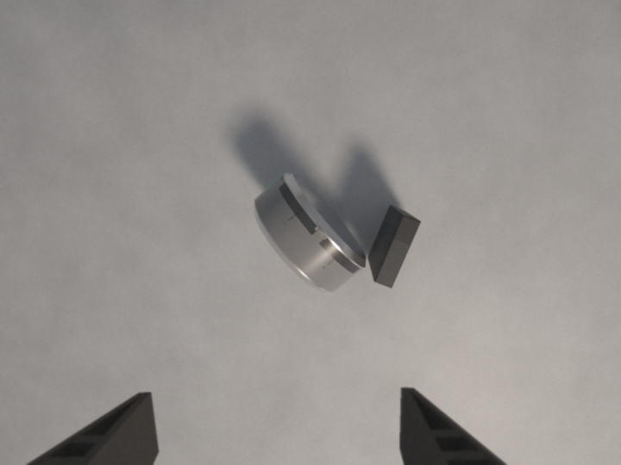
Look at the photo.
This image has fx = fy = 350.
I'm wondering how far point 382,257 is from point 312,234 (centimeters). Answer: 5.4 centimetres.
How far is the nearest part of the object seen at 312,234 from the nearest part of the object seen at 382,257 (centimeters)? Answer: 0.6 centimetres.
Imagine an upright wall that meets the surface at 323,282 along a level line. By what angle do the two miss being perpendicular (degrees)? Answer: 38°.
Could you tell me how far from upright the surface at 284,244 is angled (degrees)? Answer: 81°.
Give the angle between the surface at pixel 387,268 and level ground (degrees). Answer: 0°.
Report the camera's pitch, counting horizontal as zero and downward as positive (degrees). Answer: 79°.
